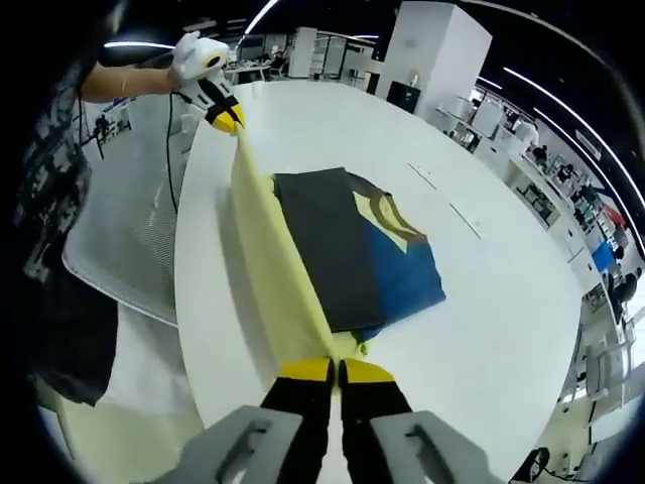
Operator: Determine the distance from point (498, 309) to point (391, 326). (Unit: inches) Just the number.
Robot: 9.0
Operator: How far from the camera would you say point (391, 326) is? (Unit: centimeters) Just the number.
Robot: 24.7
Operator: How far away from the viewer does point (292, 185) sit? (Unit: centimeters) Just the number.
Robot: 36.5
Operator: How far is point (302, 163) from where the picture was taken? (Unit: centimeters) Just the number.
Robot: 42.1
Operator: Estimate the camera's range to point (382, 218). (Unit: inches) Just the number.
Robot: 13.8
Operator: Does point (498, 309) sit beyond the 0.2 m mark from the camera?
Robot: yes
